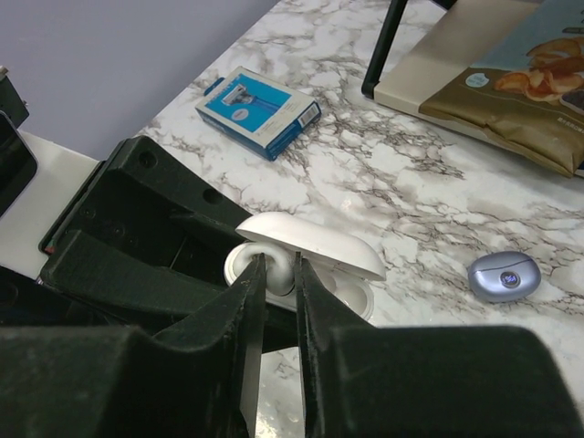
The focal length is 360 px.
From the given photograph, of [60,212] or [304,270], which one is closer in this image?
[304,270]

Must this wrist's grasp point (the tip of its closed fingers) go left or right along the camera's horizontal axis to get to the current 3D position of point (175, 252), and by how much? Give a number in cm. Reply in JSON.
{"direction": "left", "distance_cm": 5.3}

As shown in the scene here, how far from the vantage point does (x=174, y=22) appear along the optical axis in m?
0.67

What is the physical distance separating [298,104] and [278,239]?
43.8 centimetres

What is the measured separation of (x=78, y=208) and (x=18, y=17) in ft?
1.84

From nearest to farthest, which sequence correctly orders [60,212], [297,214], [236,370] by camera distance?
[236,370] → [60,212] → [297,214]

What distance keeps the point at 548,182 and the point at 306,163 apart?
298 millimetres

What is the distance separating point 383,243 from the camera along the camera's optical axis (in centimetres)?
42.3

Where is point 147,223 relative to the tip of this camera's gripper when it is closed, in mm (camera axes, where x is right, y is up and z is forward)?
(-63, 19, 18)

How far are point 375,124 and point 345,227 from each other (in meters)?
0.17

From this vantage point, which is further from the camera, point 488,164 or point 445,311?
point 488,164

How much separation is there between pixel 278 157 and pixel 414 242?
0.24 meters

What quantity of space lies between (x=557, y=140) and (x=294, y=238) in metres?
0.36

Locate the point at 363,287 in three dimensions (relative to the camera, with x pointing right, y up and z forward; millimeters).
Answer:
(30, -29, 157)

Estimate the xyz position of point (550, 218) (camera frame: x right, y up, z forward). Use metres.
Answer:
(0.275, 0.003, 0.380)

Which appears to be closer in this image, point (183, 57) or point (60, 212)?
point (60, 212)

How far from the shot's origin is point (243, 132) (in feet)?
1.78

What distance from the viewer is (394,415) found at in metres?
0.03

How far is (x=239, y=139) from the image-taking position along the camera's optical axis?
56.7cm

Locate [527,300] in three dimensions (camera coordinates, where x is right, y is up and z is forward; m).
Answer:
(0.229, -0.078, 0.348)

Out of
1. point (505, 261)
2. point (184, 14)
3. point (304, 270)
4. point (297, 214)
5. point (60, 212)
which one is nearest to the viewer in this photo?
point (304, 270)

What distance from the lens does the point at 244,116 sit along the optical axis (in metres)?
0.57

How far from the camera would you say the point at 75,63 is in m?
0.59

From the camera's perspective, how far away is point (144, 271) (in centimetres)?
14.6

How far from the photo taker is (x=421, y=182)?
449 millimetres

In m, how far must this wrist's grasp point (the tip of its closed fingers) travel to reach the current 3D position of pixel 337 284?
0.03

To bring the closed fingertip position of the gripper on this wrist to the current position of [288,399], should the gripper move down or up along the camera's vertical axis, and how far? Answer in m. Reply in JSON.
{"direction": "down", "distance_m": 0.163}
